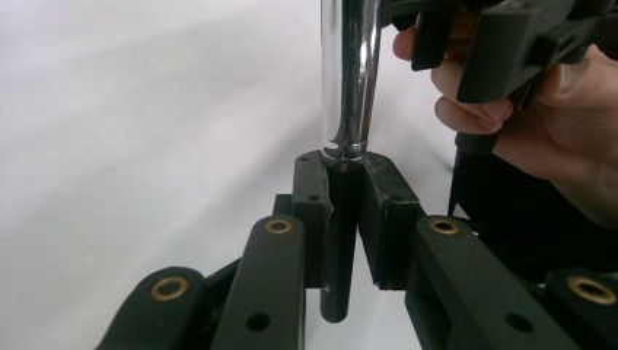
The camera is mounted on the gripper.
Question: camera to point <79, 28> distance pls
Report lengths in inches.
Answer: 6.1 inches

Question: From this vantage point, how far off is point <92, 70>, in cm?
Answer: 15.0 centimetres

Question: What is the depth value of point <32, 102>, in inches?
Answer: 5.0 inches

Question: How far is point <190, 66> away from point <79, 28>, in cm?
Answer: 5.4 centimetres

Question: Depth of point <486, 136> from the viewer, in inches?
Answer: 8.2 inches

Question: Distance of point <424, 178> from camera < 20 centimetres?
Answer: no

